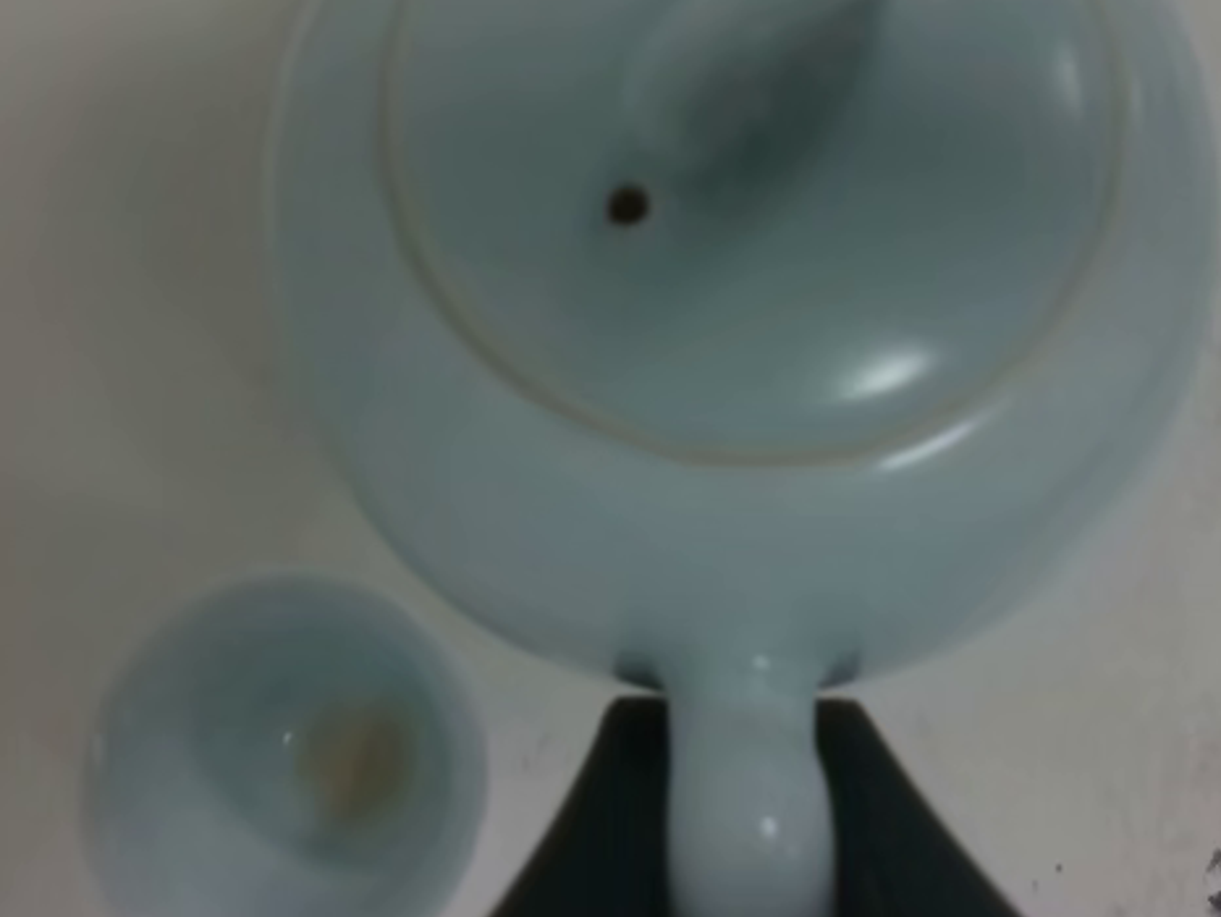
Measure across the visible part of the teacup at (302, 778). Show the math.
True span ~ 5.8 cm
Opposite edges: (90, 756), (483, 797)
Apparent span = sqrt((483 - 90)**2 + (797 - 756)**2) = 395 px
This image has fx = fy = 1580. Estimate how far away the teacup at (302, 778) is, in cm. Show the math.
Depth = focal length * true span / apparent span = 1580 * 5.8 / 395 = 23.2 cm
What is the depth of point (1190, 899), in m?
0.251
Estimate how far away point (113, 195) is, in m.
0.280
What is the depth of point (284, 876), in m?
0.238
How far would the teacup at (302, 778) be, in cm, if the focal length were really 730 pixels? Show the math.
Depth = focal length * true span / apparent span = 730 * 5.8 / 395 = 10.7 cm
